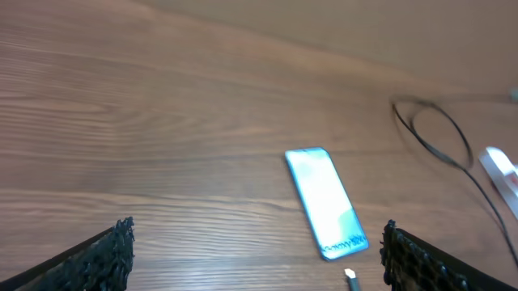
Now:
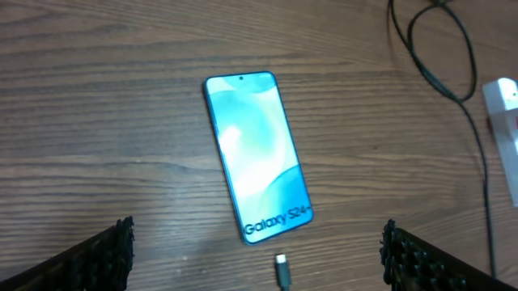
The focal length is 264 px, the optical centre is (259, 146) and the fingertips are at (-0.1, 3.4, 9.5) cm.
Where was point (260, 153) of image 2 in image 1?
[328, 198]
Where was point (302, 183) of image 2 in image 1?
[357, 221]
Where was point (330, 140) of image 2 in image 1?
[370, 194]
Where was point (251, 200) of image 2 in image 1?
[325, 230]
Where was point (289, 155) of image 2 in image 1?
[345, 201]
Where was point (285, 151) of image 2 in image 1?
[342, 198]
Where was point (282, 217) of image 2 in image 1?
[347, 244]
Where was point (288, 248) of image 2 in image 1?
[356, 269]
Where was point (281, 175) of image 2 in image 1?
[342, 214]
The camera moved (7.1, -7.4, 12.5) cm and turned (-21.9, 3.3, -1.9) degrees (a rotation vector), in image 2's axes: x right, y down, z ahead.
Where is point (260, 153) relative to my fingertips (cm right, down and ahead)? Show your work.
Match in image 1: (328, 198)
Lens distortion: small
With the camera's turn undone = (328, 198) rotated by (21.9, -3.3, 1.9) degrees = (312, 98)
Parallax in y = 98 − 153 = -55 px
Pixels from centre = 98 − 146 = -48 px
Depth = (focal length × move down − pixels from centre × move ahead) / parallax = (264 × (-7.4) − (-48) × 12.5) / (-55) = (-1953.6 − (-600)) / (-55) = -1353.6 / (-55) = 24.6 cm
Right of the camera = (x − centre x) × depth / focal length = (260 − 259) × 24.6 / 264 = 0.1 cm
Down from the camera = (y − centre y) × depth / focal length = (153 − 146) × 24.6 / 264 = 0.7 cm
From the fingertips = (right, down, depth) − fingertips = (0.1, 0.7, 24.6) − (-0.1, 3.4, 9.5) = (0.2, -2.7, 15.1) cm
Is that point where the fingertips would close? no
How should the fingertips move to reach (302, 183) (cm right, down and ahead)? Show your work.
Match in image 1: (357, 221)
Lens distortion: small
With the camera's turn undone = (357, 221) rotated by (21.9, -3.3, 1.9) degrees = (336, 120)
Parallax in y = 120 − 183 = -63 px
Pixels from centre = 120 − 146 = -26 px
Depth = (focal length × move down − pixels from centre × move ahead) / parallax = (264 × (-7.4) − (-26) × 12.5) / (-63) = (-1953.6 − (-325)) / (-63) = -1628.6 / (-63) = 25.9 cm
Right of the camera = (x − centre x) × depth / focal length = (302 − 259) × 25.9 / 264 = 4.2 cm
Down from the camera = (y − centre y) × depth / focal length = (183 − 146) × 25.9 / 264 = 3.6 cm
From the fingertips = (right, down, depth) − fingertips = (4.2, 3.6, 25.9) − (-0.1, 3.4, 9.5) = (4.3, 0.2, 16.4) cm
Is that point where the fingertips would close? no
